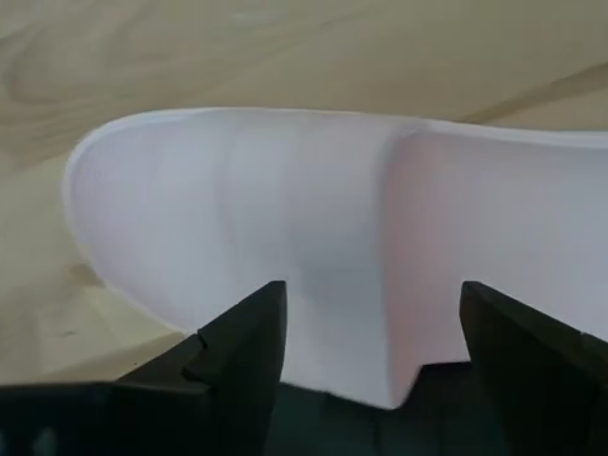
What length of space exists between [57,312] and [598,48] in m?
0.264

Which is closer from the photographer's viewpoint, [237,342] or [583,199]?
[237,342]

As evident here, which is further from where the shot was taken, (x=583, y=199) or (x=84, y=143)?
(x=84, y=143)

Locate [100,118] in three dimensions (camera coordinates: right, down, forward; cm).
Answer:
(-8.4, -4.6, 17.9)

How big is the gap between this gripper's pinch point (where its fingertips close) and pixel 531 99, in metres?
0.100

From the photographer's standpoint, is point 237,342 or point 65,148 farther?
point 65,148

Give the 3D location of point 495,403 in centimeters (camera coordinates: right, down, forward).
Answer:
(4.2, 3.9, 8.5)

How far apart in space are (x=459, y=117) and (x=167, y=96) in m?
0.116

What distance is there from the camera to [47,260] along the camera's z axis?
0.681 feet

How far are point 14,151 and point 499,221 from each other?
0.206m

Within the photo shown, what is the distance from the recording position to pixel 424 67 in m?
0.148

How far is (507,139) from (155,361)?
5.08 inches

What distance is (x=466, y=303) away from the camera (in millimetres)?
101

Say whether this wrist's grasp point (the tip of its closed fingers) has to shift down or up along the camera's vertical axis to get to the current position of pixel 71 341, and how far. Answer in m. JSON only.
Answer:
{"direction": "down", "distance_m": 0.039}

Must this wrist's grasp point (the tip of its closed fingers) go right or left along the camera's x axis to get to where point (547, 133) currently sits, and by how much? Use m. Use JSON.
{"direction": "right", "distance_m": 0.068}

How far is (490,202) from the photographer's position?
14.2 centimetres

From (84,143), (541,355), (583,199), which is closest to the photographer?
(541,355)

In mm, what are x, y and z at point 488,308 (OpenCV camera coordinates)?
(41, 18, 87)

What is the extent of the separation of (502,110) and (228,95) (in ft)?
0.347

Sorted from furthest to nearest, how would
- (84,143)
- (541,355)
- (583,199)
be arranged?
(84,143) > (583,199) > (541,355)

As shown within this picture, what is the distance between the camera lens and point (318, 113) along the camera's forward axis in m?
0.159

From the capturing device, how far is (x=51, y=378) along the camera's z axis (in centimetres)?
23.2

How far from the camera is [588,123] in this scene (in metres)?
0.143

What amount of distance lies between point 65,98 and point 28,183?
1.77 inches

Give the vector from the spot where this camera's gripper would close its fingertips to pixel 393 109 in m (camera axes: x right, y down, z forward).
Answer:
(0.014, -0.065, 0.047)

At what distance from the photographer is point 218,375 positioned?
0.062m

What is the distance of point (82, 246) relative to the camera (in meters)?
0.200
